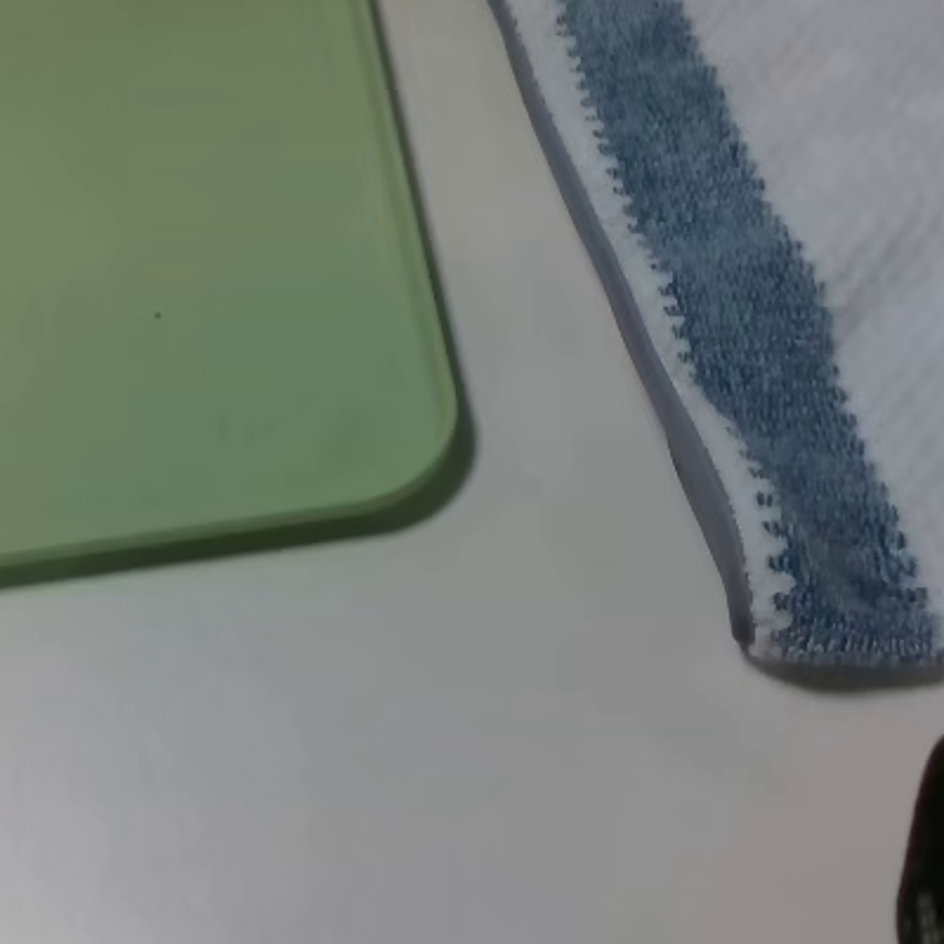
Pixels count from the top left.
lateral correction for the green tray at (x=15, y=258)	left
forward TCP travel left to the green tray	361 mm
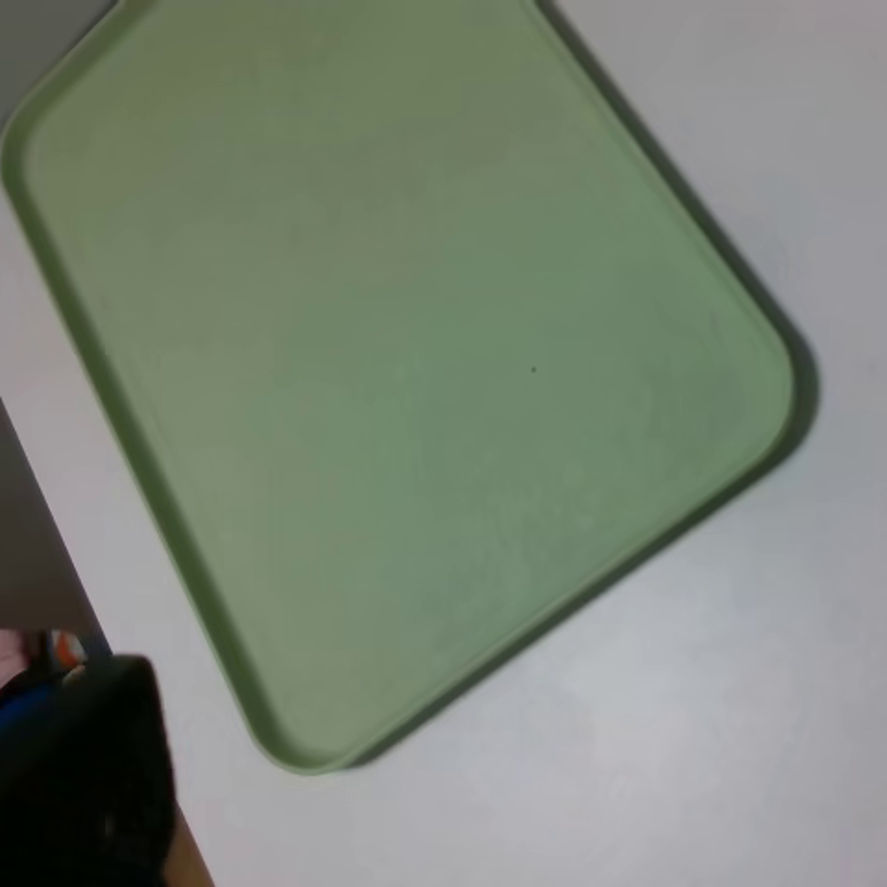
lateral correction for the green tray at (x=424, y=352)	left
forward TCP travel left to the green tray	342 mm
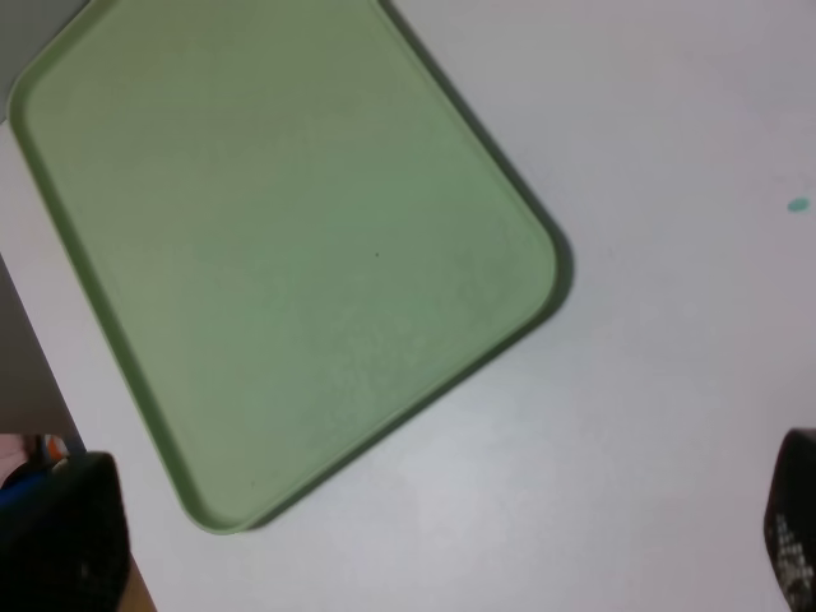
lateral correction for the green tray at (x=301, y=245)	left
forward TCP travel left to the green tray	341 mm
